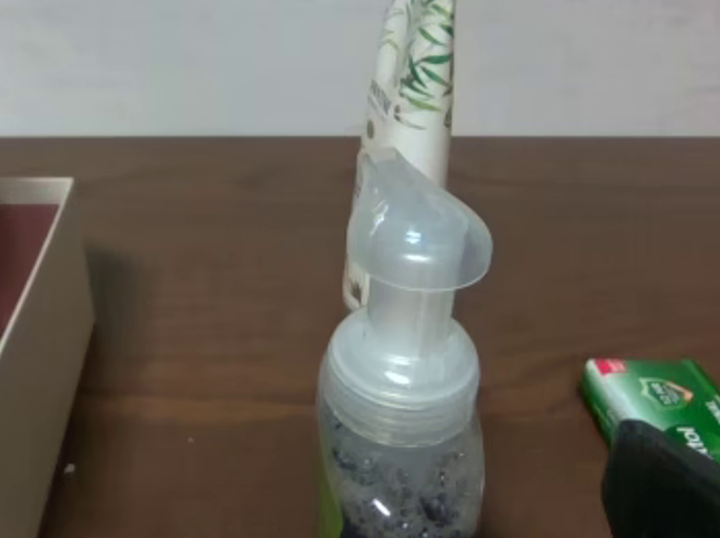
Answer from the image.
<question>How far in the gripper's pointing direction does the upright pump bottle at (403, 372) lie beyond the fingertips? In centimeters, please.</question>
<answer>6 centimeters</answer>
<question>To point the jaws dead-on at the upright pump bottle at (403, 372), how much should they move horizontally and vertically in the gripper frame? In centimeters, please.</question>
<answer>3 centimeters to the right, then 3 centimeters down</answer>
